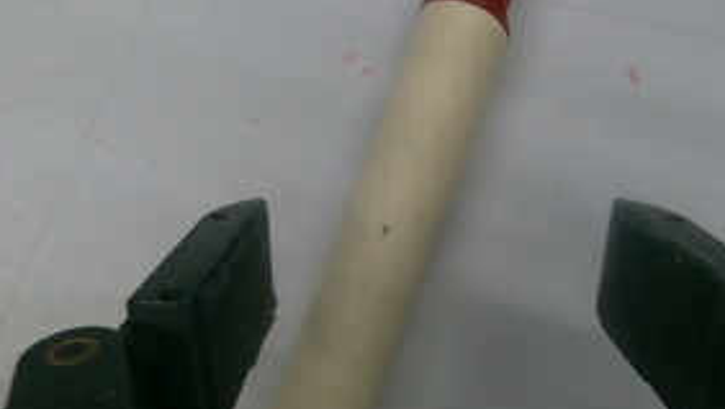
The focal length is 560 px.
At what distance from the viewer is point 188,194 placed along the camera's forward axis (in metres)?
0.147

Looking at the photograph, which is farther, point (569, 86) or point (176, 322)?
point (569, 86)

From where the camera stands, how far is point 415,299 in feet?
0.442

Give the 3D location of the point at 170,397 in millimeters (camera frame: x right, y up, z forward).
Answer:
(-23, -23, 68)

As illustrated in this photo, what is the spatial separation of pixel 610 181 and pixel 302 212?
0.079 meters

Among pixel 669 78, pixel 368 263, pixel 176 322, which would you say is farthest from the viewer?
pixel 669 78

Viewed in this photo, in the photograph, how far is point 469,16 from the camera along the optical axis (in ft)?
0.441

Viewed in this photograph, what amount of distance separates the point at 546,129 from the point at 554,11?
0.119ft

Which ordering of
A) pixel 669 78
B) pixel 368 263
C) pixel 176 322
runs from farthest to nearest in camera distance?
pixel 669 78
pixel 368 263
pixel 176 322

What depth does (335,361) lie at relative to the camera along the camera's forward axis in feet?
0.394

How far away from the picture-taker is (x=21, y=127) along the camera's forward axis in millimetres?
156

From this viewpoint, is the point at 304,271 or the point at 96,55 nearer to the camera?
the point at 304,271

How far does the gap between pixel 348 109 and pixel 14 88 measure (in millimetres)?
93

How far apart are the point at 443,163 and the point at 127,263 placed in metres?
0.083

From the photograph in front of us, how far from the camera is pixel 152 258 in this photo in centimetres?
14.3

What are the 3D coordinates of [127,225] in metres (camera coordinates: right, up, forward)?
(-0.060, -0.005, 0.146)

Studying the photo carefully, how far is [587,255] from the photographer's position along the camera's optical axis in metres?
0.135

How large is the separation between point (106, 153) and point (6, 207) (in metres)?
0.029

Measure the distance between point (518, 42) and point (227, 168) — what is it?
0.282ft

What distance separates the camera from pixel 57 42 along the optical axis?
16.3 centimetres

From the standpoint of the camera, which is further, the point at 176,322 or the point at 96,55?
the point at 96,55

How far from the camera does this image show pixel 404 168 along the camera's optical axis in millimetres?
128

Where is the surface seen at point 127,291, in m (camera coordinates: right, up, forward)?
(-0.058, -0.022, 0.141)
